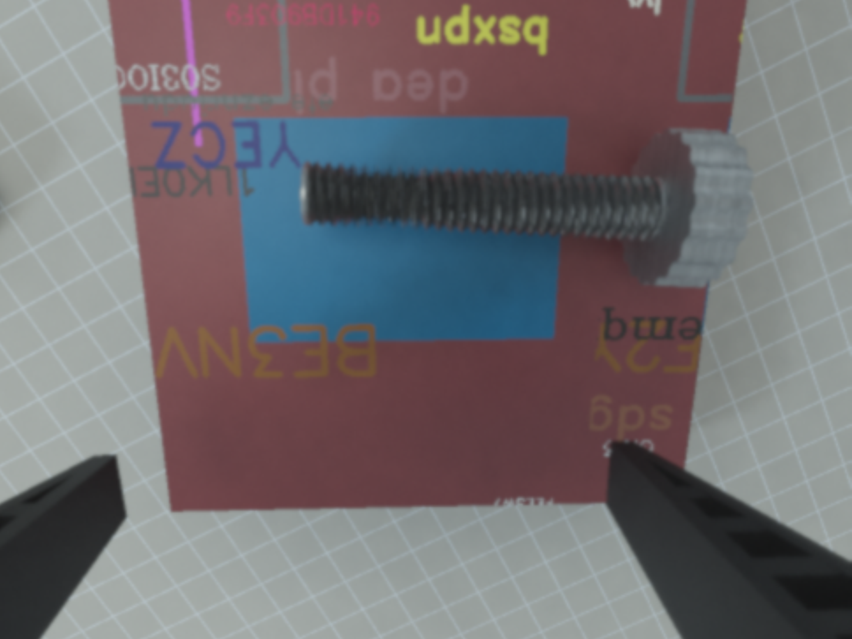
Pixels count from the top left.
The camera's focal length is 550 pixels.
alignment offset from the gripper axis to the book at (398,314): 6 mm right and 25 mm up
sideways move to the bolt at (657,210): 53 mm right
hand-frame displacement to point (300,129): 14 mm left, 64 mm up and 27 mm forward
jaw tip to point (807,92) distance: 144 mm
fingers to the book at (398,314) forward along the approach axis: 27 mm
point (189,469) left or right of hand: left
